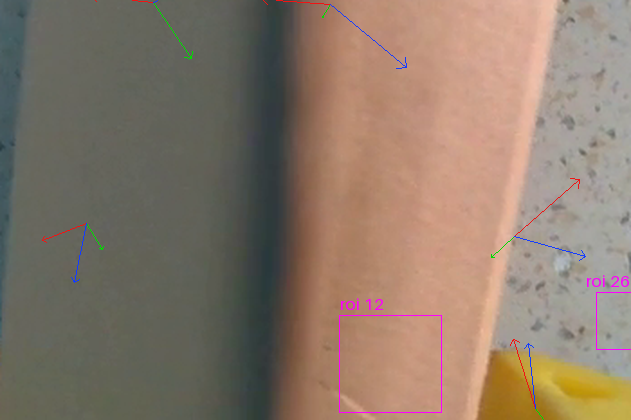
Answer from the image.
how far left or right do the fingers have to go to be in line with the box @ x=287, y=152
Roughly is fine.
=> 4 millimetres right.
